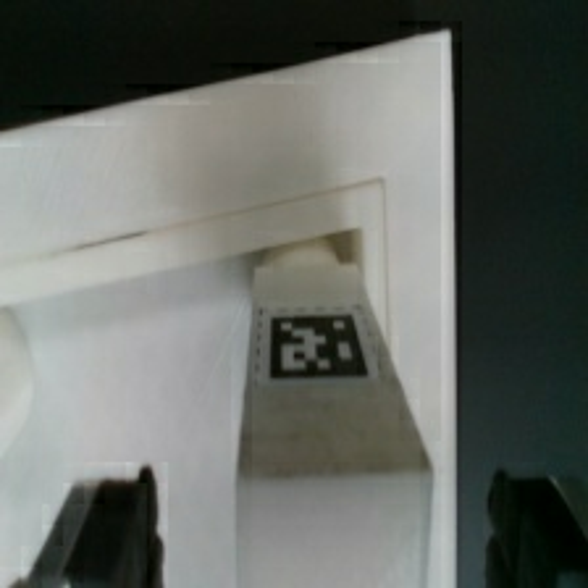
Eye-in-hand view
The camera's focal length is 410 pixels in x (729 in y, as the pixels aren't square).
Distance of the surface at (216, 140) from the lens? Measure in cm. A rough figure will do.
12 cm
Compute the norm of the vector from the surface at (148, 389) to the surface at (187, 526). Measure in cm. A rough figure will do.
4 cm
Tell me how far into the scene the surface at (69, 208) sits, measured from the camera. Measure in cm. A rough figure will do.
12 cm
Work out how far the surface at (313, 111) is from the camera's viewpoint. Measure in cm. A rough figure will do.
12 cm
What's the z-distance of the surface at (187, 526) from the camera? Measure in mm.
164 mm
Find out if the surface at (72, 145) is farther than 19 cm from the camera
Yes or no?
no
